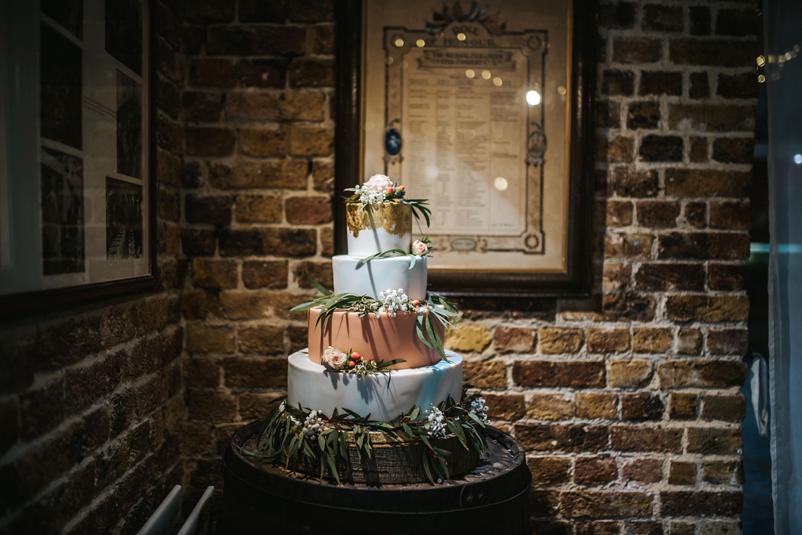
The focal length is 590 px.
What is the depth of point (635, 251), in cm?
146.6
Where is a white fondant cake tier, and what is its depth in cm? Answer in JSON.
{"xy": [372, 389], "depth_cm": 102.2}
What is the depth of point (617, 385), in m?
1.468
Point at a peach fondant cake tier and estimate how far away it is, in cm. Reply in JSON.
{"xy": [373, 338], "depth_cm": 104.7}
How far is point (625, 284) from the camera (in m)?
1.468
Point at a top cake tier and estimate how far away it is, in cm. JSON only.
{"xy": [378, 228], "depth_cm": 110.8}
